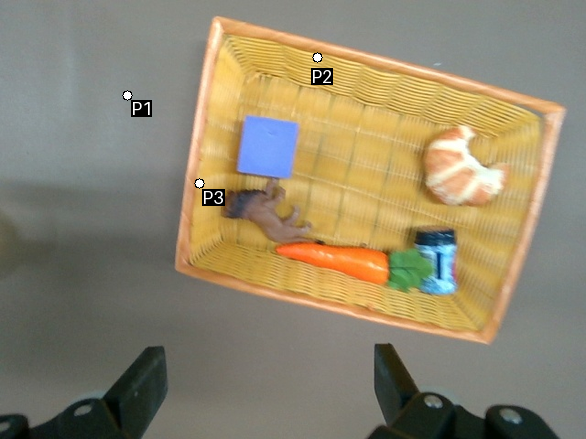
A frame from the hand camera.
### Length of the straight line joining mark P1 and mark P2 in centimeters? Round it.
about 24 cm

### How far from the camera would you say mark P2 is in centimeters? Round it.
about 38 cm

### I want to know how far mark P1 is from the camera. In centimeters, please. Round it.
about 44 cm

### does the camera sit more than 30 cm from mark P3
yep

